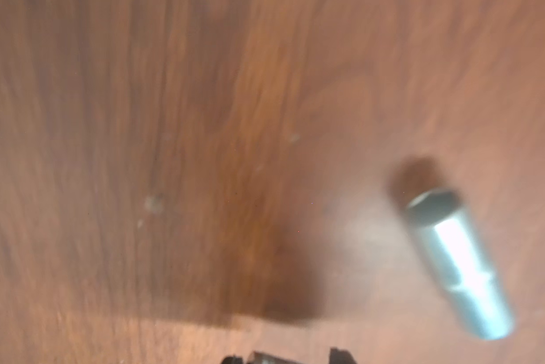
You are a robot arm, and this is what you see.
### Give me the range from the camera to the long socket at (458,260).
The depth is 8.4 centimeters.

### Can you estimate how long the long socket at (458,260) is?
It's 5.1 centimeters long.

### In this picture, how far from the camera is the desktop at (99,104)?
Close to 8.0 centimeters.

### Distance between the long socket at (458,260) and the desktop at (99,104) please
I get 10.7 centimeters.

